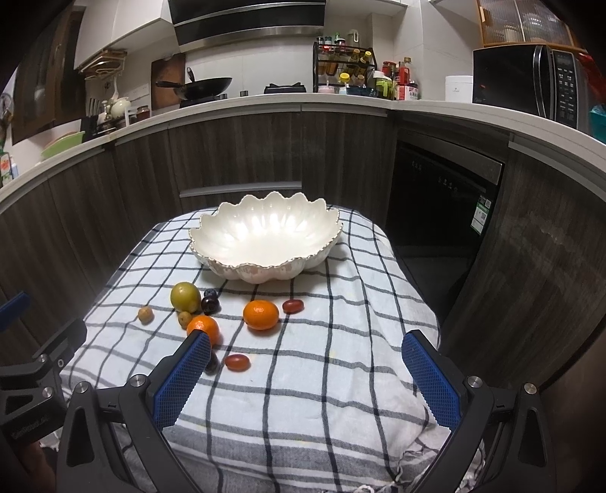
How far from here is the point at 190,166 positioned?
2.900 feet

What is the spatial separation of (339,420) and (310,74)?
5.124ft

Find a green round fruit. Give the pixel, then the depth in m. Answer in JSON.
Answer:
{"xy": [185, 297], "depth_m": 0.297}

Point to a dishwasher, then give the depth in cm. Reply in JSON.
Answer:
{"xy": [446, 198], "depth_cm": 55.5}

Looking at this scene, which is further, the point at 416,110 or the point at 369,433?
the point at 416,110

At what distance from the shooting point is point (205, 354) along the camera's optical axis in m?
0.099

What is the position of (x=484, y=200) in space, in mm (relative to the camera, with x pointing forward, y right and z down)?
(393, 391, -134)

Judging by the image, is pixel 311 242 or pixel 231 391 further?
pixel 311 242

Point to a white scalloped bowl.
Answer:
[264,261]

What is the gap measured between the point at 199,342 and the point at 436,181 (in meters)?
0.721

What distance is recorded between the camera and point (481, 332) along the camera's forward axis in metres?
0.427

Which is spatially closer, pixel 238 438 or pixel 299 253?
pixel 238 438

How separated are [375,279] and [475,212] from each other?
319mm

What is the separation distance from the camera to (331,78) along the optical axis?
1.050 metres

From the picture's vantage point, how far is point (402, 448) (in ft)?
0.505

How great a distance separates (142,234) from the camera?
3.472ft

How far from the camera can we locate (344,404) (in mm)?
208

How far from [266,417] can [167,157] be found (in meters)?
1.068

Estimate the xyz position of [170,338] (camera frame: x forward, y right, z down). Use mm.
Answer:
(275, -191, 108)

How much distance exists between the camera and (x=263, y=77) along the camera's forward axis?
3.538ft
